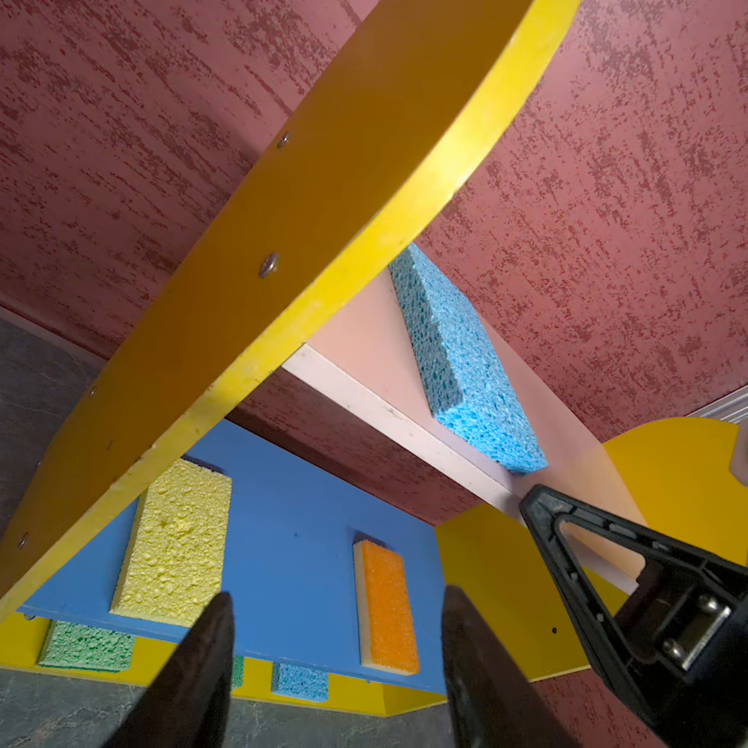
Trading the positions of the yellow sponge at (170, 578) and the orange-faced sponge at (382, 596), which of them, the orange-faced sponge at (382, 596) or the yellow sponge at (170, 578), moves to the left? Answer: the orange-faced sponge
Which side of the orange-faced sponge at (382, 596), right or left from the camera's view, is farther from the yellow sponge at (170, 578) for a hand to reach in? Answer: right
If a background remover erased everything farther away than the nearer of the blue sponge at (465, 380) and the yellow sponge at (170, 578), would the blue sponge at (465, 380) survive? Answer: yes
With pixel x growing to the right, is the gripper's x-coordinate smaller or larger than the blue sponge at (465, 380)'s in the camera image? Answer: smaller
